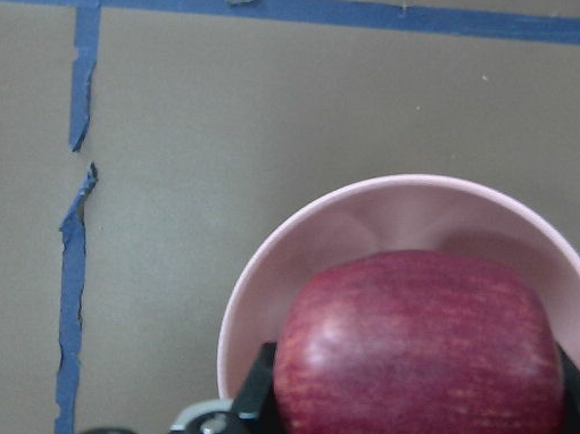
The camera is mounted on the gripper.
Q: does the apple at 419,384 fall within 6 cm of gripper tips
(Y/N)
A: Y
